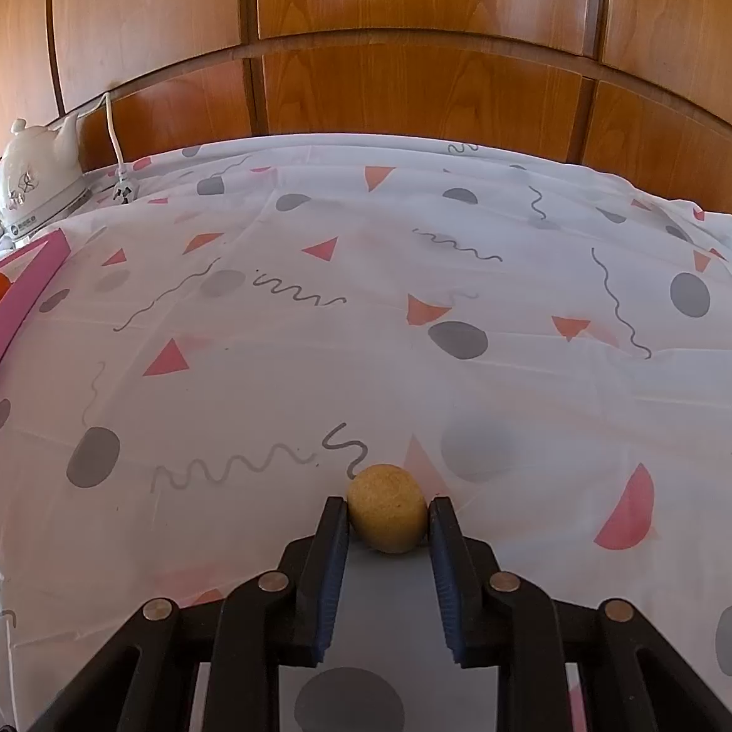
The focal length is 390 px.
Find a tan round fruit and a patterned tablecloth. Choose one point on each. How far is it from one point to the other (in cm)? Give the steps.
Tan round fruit: pixel (386, 517), depth ≈ 11.3 cm
Patterned tablecloth: pixel (459, 345), depth ≈ 18.4 cm
Difference across the image ≈ 7.2 cm
Depth difference = 18.4 - 11.3 = 7.1 cm
Straight-line distance = √(difference across the image² + depth difference²) = √(7.2² + 7.1²) = 10.1 cm
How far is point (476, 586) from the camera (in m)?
0.076
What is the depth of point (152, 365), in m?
0.172
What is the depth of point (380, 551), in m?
0.120
